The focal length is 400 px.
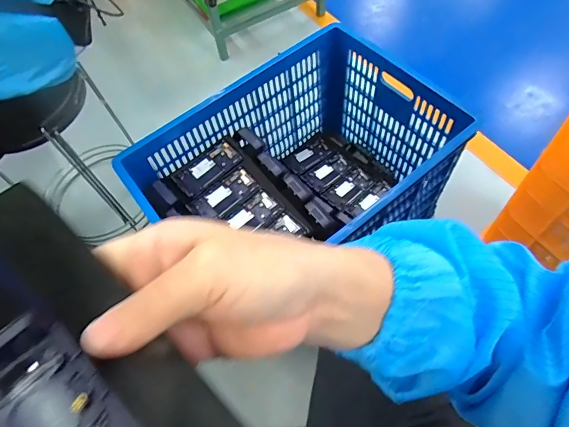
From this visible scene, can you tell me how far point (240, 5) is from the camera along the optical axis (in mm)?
1734

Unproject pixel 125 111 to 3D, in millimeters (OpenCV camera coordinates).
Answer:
(-639, -411, 1600)

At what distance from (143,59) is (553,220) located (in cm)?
176.4

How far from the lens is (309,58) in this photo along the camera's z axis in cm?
109.8

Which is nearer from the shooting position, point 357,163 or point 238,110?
point 238,110

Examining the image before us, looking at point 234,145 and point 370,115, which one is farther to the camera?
point 370,115

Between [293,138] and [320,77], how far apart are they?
196 millimetres

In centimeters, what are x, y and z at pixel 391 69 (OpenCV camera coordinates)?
(26.7, -36.0, 99.3)

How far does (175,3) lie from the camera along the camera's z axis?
6.642 feet

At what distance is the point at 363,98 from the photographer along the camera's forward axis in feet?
3.756

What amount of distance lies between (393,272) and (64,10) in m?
0.871

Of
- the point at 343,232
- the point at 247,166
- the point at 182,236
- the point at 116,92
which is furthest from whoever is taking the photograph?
the point at 116,92

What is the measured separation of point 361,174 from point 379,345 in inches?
39.79

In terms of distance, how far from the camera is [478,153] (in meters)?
1.317

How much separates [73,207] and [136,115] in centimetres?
47.0

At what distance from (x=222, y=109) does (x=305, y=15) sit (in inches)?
39.46

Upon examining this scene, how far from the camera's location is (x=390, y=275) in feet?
0.696

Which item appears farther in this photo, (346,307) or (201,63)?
(201,63)

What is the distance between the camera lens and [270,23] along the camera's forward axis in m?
1.806

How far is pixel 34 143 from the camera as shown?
2.944ft

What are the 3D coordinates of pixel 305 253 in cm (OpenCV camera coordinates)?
(1.0, 1.8, 18.4)

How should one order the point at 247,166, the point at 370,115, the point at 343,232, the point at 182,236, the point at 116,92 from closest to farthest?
the point at 182,236
the point at 343,232
the point at 247,166
the point at 370,115
the point at 116,92

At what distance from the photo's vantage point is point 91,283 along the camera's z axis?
179 millimetres
